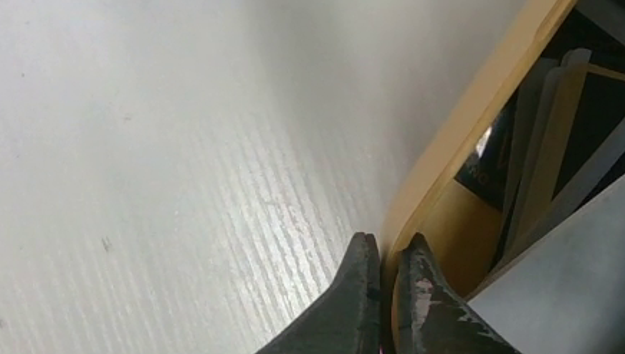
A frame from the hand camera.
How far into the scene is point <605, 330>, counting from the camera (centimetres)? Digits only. 11.5
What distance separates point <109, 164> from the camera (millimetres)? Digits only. 195
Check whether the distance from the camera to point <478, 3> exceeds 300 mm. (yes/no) no
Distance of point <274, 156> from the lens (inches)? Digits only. 7.3
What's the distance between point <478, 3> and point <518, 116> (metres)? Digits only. 0.036
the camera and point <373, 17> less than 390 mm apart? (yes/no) yes
